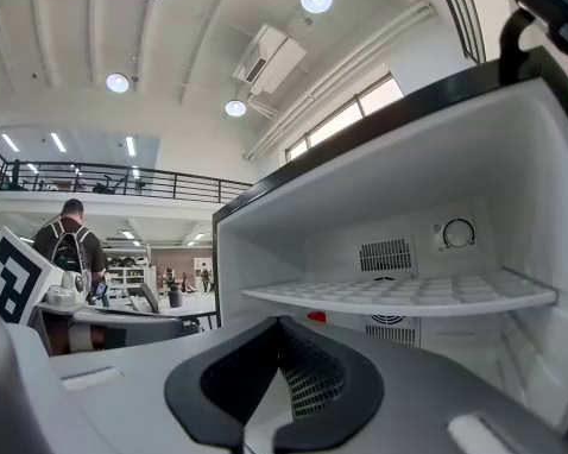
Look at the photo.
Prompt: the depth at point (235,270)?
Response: Approx. 28.8 cm.

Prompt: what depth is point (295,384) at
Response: Approx. 7.7 cm.

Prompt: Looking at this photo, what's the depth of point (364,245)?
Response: Approx. 30.7 cm.

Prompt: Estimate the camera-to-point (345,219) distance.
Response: Approx. 27.8 cm.

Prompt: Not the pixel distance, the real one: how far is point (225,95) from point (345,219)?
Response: Approx. 465.0 cm.

